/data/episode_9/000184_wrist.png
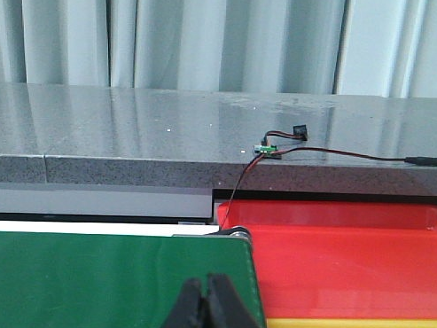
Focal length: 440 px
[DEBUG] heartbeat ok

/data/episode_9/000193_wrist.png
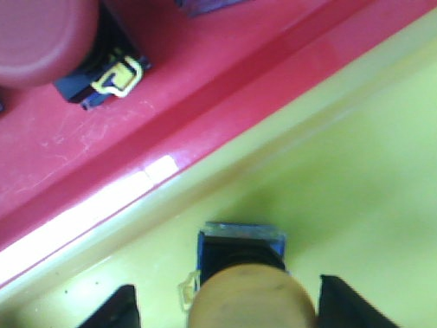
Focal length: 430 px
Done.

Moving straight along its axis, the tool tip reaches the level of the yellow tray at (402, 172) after 8.8 cm.
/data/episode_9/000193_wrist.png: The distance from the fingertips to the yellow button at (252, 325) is 0.9 cm.
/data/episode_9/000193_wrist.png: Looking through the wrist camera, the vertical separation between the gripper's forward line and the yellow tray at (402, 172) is 1.3 cm up.
